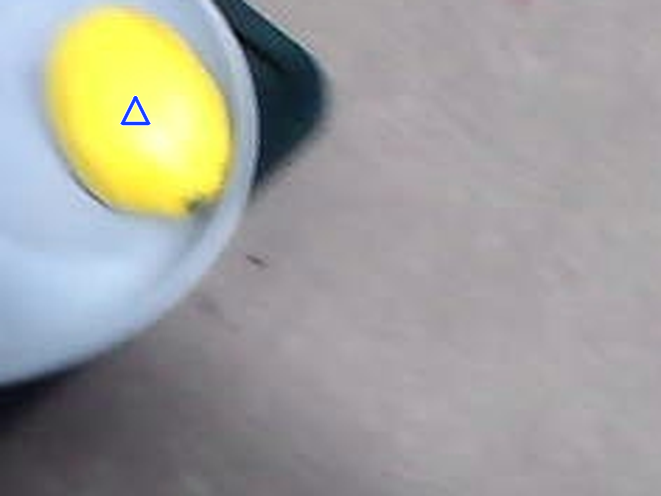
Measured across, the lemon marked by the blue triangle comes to two inches.
